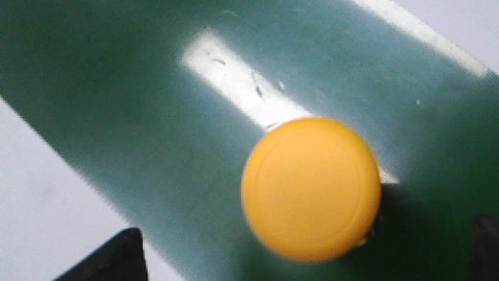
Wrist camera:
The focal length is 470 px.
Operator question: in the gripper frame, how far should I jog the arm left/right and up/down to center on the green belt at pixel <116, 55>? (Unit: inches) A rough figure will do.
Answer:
Left by 4in, up by 1in.
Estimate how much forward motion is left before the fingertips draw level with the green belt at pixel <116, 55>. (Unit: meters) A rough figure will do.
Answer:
0.12m.
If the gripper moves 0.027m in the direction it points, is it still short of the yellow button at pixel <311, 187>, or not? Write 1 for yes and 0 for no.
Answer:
0
